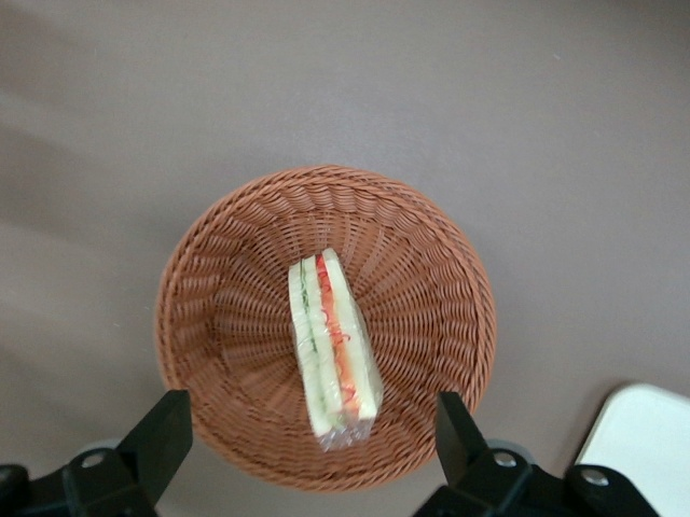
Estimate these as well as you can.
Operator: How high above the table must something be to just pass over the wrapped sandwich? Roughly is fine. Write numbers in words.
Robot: thirteen centimetres
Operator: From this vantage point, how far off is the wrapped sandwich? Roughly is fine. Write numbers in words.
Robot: thirty centimetres
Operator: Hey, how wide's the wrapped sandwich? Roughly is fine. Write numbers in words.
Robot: six centimetres
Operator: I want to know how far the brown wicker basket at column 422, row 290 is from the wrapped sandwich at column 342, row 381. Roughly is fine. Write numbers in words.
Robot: thirteen centimetres
